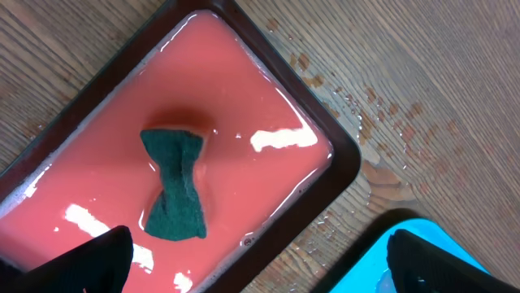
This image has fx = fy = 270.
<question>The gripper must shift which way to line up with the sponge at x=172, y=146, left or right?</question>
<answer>Left, as far as I can tell.</answer>
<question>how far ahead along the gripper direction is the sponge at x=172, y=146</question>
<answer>10.2 centimeters along the approach axis.</answer>
